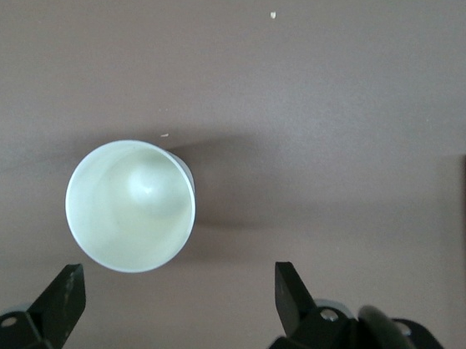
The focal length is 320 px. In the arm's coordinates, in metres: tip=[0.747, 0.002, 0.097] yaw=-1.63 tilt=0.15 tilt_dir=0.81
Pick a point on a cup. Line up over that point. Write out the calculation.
Cup: at (130, 190)
Spot straight below the gripper: (200, 220)
Error right in the picture ≈ -0.057 m
Error up in the picture ≈ 0.025 m
Picture right, in the arm's axes = (cos(yaw), sin(yaw)) = (cos(-1.63), sin(-1.63)) = (-0.059, -0.998)
Picture up, in the arm's axes = (-sin(yaw), cos(yaw)) = (0.998, -0.059)
Move = error right × picture right + error up × picture up = -0.057 × (-0.059, -0.998) + 0.025 × (0.998, -0.059) = (0.028, 0.055) m
Goal = tip + move = (0.747, 0.002) + (0.028, 0.055) = (0.775, 0.057) m
Length of the move = √(0.028² + 0.055²) = 0.062 m
Lined up before the move (within 0.02 m)? 0.062 ≥ 0.02, so no
